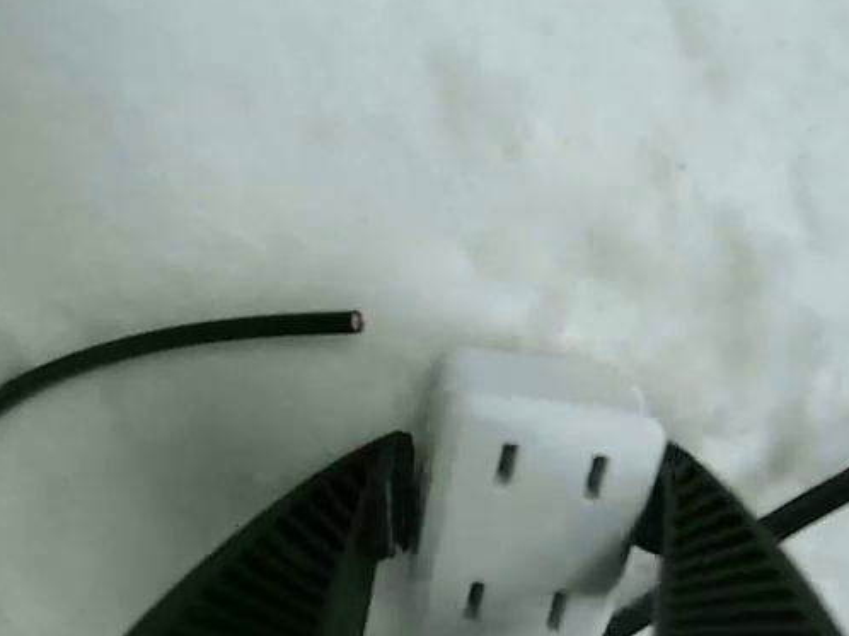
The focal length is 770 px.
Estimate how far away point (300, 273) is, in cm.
12.0
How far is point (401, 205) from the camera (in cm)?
11.5
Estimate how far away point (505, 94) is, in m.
0.108
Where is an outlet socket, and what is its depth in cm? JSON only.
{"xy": [534, 551], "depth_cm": 11.7}
